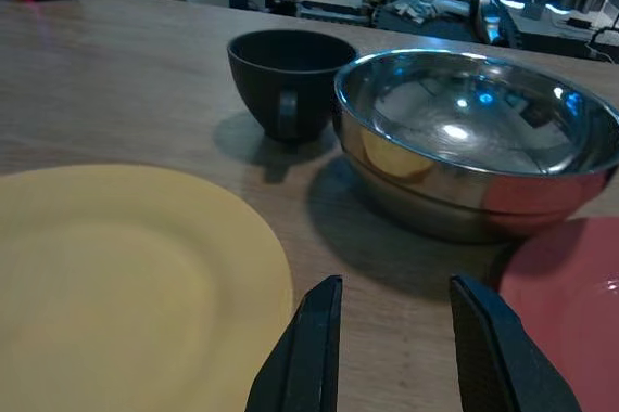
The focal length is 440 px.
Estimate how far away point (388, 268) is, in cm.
23.4
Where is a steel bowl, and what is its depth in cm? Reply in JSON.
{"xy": [479, 129], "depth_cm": 31.4}
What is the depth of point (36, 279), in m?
0.20
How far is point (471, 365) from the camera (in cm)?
8.6
